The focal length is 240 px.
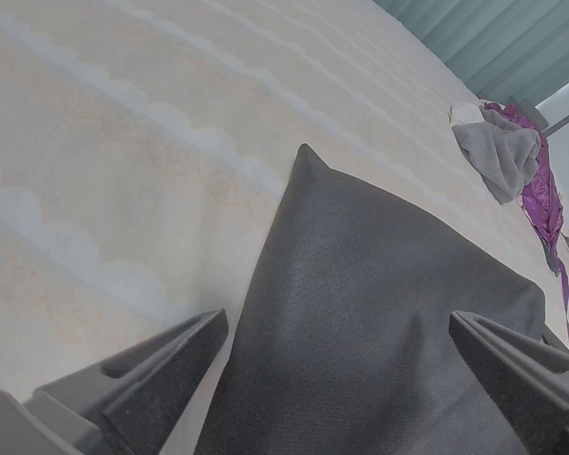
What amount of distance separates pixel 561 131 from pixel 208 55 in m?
1.71

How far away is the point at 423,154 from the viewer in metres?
0.23

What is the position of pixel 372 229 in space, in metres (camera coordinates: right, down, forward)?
(0.047, 0.002, 0.127)

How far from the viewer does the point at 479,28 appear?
80.3 cm

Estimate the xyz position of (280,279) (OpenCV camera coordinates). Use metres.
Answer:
(-0.002, 0.022, 0.103)

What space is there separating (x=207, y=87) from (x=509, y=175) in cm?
42.2

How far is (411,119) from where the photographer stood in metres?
0.26

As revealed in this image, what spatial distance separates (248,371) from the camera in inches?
3.39

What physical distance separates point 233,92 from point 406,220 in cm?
13.6

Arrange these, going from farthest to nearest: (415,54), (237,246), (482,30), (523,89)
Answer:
(523,89)
(482,30)
(415,54)
(237,246)

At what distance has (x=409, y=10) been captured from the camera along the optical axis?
2.958 ft

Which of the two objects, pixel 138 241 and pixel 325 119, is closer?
pixel 138 241

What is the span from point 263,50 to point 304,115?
0.251ft

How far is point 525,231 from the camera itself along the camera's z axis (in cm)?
33.5

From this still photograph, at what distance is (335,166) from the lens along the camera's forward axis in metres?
0.15

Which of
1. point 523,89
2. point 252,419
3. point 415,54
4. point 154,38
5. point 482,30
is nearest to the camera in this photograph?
point 252,419

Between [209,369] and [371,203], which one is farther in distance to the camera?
[371,203]

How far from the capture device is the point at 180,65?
13.3cm

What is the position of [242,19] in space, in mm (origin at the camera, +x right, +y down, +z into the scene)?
(-49, -192, 185)

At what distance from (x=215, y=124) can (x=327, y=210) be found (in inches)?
3.05

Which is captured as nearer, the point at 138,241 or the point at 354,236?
the point at 138,241

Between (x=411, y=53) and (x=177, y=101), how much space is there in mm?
657

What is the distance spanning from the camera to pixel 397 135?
0.22m
